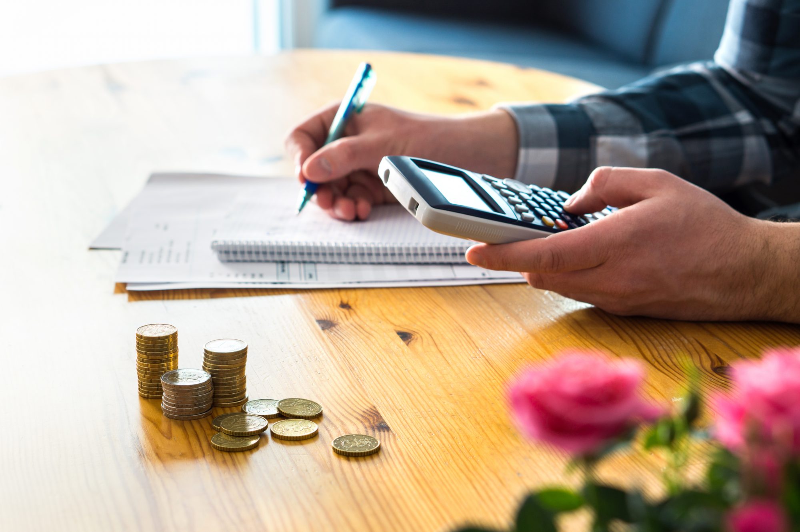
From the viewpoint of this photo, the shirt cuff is 91 centimeters away.
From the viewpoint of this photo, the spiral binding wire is 79 centimeters away.
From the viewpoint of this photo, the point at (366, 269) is 78 centimeters away.
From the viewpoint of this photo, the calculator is 71 centimeters away.
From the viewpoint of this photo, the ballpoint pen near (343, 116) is 88 centimeters away.
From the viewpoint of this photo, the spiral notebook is 83 centimeters away.
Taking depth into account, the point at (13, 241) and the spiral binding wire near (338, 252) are 22 centimeters apart.
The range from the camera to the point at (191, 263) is 78 centimeters.
